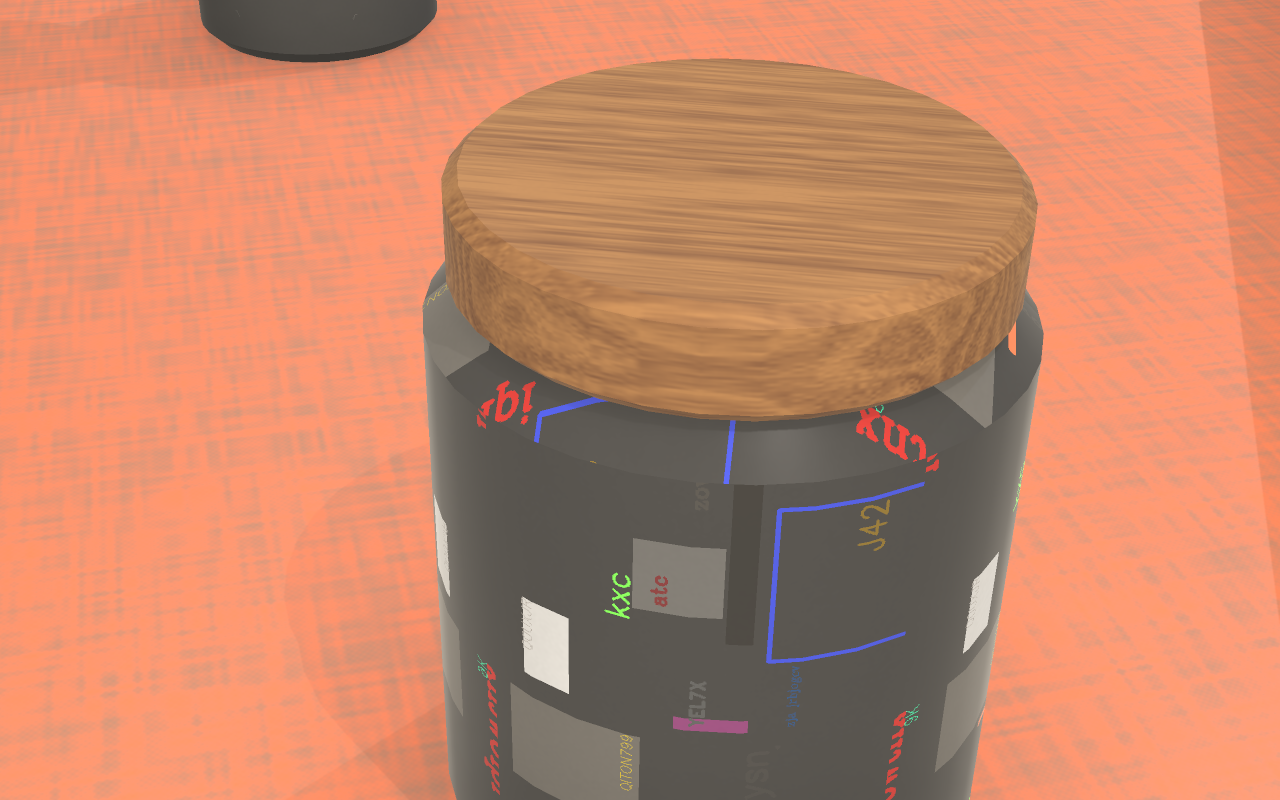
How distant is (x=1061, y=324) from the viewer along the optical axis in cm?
38.9

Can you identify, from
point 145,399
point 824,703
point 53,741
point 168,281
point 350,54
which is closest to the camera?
point 824,703

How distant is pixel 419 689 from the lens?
0.287 m

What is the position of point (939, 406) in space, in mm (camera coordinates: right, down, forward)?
(34, 1, 203)

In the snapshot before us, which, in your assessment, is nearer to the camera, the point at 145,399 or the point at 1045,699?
the point at 1045,699

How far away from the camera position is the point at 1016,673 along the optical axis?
0.292m

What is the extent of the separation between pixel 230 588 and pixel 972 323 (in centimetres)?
15.9

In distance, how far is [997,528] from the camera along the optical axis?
221mm

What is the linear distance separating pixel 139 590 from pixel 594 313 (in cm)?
14.8

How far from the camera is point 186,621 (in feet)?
0.985

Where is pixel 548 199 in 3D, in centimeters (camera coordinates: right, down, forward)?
(-1.1, -2.4, 20.9)

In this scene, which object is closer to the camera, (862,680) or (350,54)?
(862,680)

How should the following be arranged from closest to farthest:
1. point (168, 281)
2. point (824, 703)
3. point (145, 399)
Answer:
1. point (824, 703)
2. point (145, 399)
3. point (168, 281)

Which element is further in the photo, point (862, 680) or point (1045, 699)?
point (1045, 699)

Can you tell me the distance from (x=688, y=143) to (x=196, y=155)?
263 millimetres

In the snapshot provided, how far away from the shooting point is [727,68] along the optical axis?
0.800ft

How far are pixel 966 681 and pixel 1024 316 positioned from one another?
0.049 m

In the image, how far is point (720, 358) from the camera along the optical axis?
0.190m

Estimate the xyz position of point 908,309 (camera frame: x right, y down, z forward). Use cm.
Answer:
(2.9, -1.0, 19.2)

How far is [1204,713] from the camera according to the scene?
0.935 feet

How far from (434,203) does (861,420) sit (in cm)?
25.3

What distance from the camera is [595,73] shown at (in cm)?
24.2
